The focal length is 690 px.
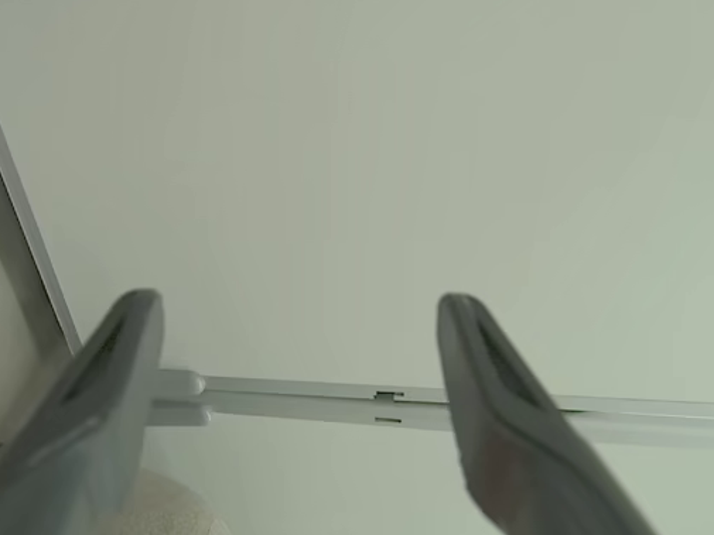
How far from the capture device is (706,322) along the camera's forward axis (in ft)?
2.703

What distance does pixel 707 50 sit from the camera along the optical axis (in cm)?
65.8

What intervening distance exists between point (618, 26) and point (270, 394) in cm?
58.6

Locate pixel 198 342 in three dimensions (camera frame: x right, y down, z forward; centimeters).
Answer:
(-20.7, 9.9, 88.1)

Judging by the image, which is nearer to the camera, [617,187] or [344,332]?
[617,187]

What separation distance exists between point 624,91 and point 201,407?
2.080ft

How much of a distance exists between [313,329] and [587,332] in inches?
12.85

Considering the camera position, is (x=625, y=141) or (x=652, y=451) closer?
(x=625, y=141)

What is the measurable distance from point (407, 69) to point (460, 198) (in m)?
0.149

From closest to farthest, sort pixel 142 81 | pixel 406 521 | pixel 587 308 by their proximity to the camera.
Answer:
1. pixel 142 81
2. pixel 587 308
3. pixel 406 521

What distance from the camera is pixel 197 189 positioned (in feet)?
2.494

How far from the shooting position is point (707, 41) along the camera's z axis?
654 mm

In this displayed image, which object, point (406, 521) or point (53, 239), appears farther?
point (406, 521)

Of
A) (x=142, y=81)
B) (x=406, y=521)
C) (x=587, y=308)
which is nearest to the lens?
(x=142, y=81)

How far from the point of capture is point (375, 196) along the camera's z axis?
2.482ft

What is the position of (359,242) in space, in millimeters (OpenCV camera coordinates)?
(2, -27, 789)

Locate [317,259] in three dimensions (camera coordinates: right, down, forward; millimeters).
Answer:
(-47, -8, 805)

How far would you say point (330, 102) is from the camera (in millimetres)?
702

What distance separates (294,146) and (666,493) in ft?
2.275

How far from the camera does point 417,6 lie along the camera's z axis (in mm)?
649

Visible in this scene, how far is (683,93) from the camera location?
68.2 centimetres

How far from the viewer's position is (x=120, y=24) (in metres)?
0.665

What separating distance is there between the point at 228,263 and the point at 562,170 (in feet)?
1.239
